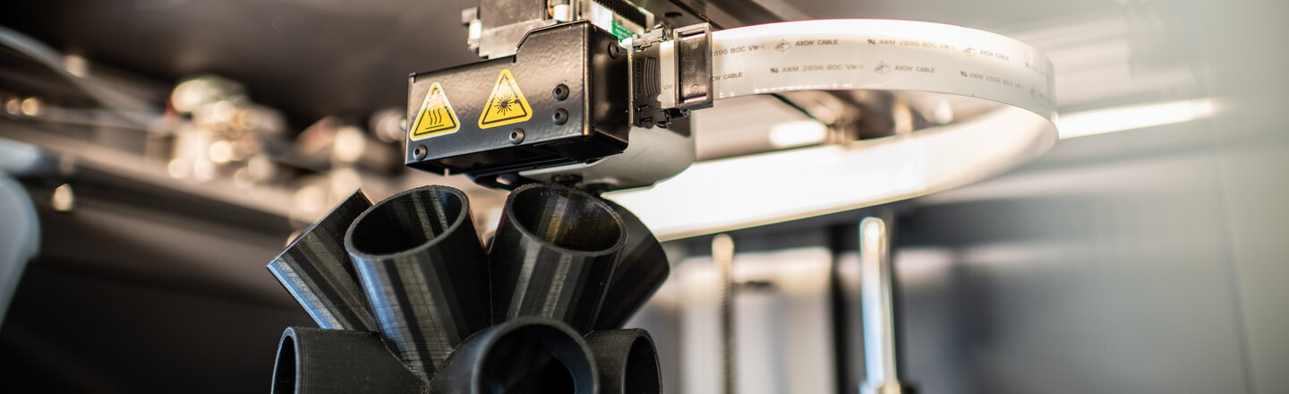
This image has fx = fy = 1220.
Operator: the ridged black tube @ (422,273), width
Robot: Looks like 3.7 centimeters.
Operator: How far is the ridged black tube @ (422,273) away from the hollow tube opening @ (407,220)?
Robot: I'd say 3.0 centimeters.
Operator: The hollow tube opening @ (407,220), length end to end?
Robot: around 3.6 centimeters
